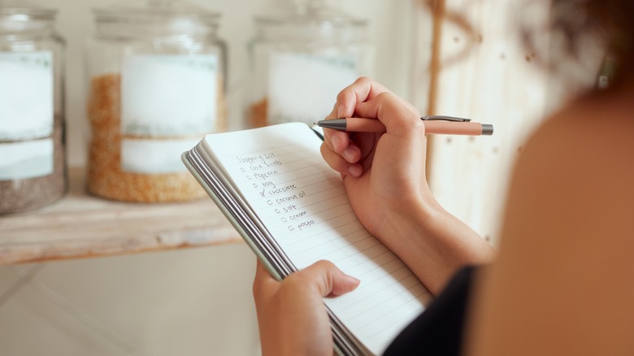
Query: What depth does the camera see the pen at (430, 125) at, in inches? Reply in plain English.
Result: From where the picture was taken, the pen at (430, 125) is about 33.3 in away.
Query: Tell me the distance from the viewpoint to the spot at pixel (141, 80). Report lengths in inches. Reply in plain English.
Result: From the viewpoint of this photo, the spot at pixel (141, 80) is 40.2 in away.
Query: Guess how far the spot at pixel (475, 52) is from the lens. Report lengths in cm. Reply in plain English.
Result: In camera coordinates, the spot at pixel (475, 52) has a depth of 118.9 cm.
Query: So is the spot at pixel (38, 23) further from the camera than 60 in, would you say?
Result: No.
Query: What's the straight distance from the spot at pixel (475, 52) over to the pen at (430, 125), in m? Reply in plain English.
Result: The Euclidean distance from the spot at pixel (475, 52) to the pen at (430, 125) measures 0.368 m.
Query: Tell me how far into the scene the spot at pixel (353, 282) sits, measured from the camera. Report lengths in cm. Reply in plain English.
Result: The camera is separated from the spot at pixel (353, 282) by 76.4 cm.
